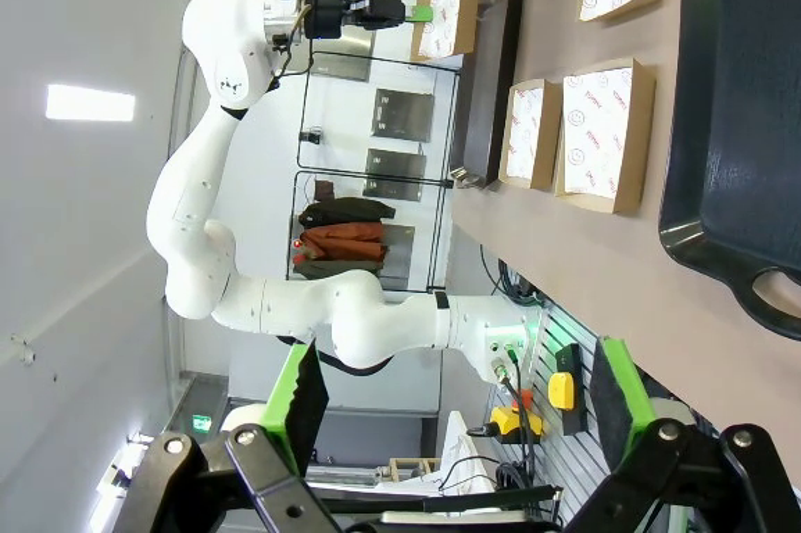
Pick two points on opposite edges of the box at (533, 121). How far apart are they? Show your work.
Physical span ~ 14.6 cm
Edge pixels: (524, 186), (539, 80)
Span in pixels = sqrt((539 - 524)**2 + (186 - 80)**2) = 107 px
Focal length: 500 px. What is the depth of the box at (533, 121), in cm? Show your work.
Depth = focal length * physical span / span in pixels = 500 * 14.6 / 107 = 68.2 cm
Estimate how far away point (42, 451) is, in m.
1.743
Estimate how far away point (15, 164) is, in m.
1.620
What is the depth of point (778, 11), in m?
0.273
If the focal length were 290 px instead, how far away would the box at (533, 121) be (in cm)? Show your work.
Depth = focal length * physical span / span in pixels = 290 * 14.6 / 107 = 39.6 cm
